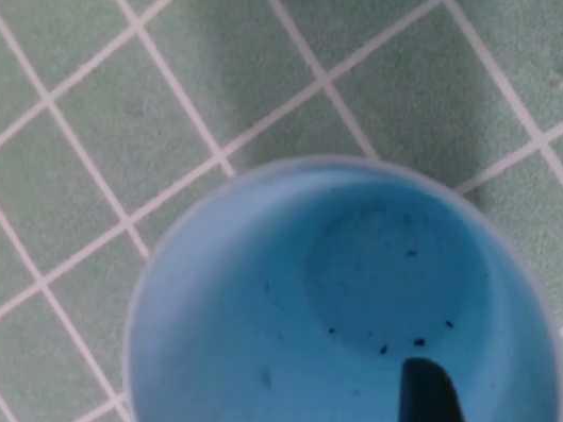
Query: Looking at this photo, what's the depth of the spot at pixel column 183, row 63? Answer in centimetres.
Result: ~21.3 centimetres
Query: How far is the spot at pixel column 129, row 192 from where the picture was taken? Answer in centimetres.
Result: ~22.4 centimetres
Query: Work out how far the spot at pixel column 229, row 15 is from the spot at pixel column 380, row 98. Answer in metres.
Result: ~0.055 metres
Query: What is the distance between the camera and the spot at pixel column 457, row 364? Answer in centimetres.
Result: ~18.6 centimetres
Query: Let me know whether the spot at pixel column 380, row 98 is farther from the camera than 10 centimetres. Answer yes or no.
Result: yes
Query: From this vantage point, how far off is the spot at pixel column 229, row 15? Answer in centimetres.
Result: ~20.8 centimetres
